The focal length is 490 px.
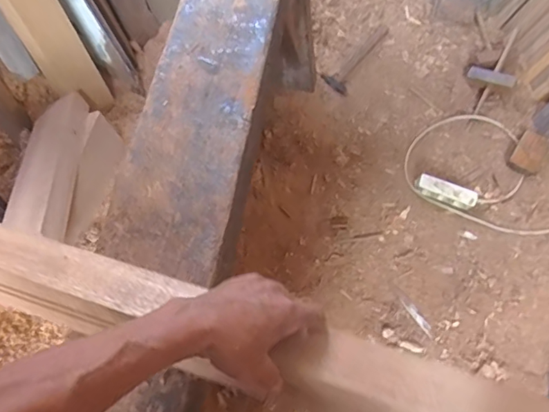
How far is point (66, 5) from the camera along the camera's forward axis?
3.858 feet

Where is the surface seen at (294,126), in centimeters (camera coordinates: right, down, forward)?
(5.8, -23.4, 144.7)

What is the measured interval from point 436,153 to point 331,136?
305 millimetres

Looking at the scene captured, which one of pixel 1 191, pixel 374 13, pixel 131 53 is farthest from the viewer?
pixel 374 13

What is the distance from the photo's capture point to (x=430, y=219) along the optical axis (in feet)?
4.31

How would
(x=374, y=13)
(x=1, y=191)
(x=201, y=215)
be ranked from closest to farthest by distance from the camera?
(x=201, y=215)
(x=1, y=191)
(x=374, y=13)

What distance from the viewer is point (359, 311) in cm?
123.9

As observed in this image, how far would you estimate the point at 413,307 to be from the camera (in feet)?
4.00

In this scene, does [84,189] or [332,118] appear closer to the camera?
[84,189]

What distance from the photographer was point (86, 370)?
363mm

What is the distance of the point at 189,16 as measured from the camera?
86.4 centimetres

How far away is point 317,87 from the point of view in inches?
58.58

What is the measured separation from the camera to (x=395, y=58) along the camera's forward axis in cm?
152.6

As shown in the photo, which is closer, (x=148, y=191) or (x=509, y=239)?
(x=148, y=191)

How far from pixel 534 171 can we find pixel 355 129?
49.9 cm

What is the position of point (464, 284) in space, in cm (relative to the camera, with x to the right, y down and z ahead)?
(47.6, 19.6, 122.5)

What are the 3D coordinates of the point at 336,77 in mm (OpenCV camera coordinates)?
(189, -393, 1501)

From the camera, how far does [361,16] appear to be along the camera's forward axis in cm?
159.6

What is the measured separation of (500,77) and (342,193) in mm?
567

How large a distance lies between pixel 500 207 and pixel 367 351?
3.188ft

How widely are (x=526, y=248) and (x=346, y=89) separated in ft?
2.22

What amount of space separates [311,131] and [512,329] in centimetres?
74.3
